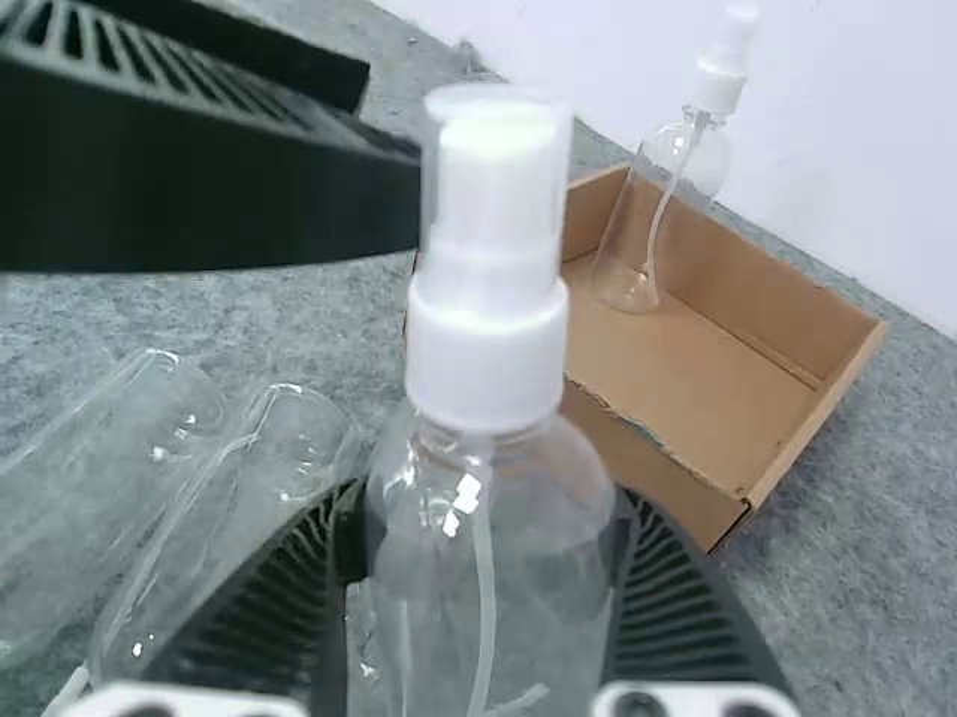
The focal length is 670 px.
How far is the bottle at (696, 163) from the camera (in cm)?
31.2
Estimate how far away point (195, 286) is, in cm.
30.0
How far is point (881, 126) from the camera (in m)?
0.401
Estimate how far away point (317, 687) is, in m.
0.080
